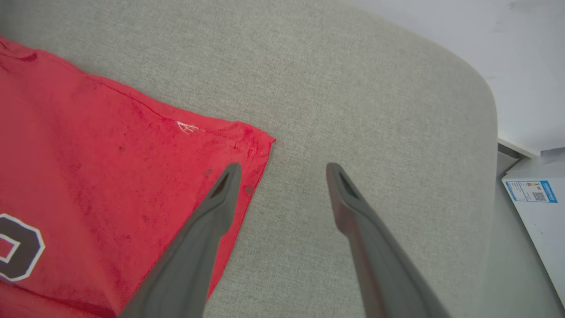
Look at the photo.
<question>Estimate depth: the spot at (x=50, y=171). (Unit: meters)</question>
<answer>0.17 meters</answer>
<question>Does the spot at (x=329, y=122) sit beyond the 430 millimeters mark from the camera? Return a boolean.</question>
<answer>False</answer>
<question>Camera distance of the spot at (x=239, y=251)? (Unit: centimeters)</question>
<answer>19 centimeters</answer>
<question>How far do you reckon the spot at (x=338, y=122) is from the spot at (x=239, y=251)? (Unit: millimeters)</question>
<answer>155 millimeters</answer>
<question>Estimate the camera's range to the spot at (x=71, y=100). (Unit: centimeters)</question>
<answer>18 centimeters</answer>
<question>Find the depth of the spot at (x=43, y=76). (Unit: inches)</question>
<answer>7 inches</answer>
